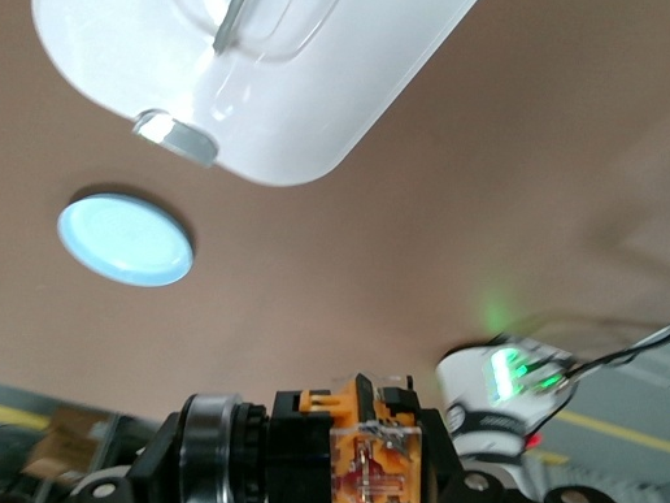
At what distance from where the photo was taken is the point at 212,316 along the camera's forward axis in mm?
870

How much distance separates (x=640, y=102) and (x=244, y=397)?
0.919 meters

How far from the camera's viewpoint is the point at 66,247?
29.83 inches

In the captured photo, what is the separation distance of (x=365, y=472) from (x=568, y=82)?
1.584 ft

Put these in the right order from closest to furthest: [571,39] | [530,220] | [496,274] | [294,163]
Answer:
[294,163] < [571,39] < [530,220] < [496,274]

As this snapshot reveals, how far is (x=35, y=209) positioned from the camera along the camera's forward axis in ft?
2.301

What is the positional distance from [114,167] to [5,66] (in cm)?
15.3

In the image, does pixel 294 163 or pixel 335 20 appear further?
pixel 294 163

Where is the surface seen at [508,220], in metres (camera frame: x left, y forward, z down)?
(-0.222, 0.642, -0.040)

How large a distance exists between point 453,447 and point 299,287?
2.173 ft

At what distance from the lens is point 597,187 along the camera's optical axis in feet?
1.936

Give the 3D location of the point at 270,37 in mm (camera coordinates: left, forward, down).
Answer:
(43, 331, -142)

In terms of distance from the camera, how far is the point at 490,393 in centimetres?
80.7

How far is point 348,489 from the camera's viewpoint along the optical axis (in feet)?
0.432

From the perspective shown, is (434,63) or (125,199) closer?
(434,63)

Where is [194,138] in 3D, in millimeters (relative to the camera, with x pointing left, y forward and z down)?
(111, 395, -89)

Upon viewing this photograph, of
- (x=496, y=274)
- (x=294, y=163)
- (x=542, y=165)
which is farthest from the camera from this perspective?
(x=496, y=274)

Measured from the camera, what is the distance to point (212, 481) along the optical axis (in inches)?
4.98

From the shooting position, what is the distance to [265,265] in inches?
29.59

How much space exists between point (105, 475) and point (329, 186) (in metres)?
0.526

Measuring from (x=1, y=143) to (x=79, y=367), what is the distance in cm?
60.0

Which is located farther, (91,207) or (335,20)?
(91,207)

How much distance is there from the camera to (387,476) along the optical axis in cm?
13.2
